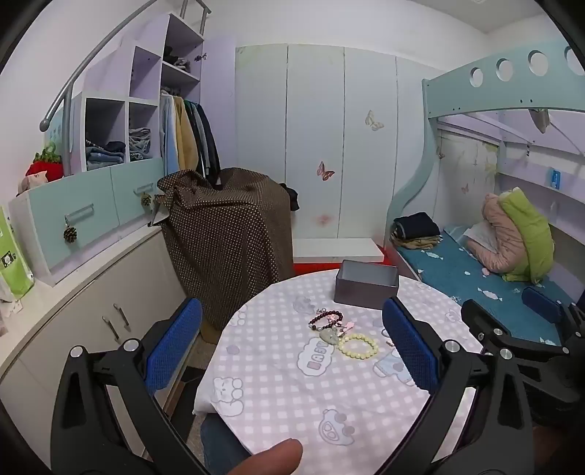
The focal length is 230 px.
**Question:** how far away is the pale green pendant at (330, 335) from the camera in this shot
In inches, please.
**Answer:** It's about 15.7 inches away.

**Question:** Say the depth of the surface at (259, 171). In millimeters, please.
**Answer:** 1507 millimeters.

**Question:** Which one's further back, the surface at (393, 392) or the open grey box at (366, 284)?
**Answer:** The open grey box at (366, 284) is farther.

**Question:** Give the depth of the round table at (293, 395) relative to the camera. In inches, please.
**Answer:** Depth: 11.0 inches.

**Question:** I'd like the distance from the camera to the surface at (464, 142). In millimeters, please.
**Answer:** 1300 millimeters.

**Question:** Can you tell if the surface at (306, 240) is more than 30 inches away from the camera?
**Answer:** Yes.

